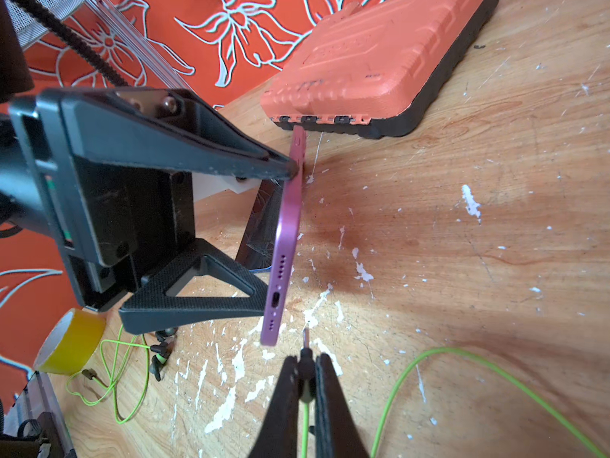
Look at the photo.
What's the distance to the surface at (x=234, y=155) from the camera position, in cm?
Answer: roughly 10.6 centimeters
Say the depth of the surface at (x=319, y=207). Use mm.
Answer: roughly 275 millimeters
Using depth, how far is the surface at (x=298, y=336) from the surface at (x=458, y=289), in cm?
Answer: roughly 12.0 centimeters
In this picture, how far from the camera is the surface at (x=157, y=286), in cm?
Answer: roughly 15.3 centimeters
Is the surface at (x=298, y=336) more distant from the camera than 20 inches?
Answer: no
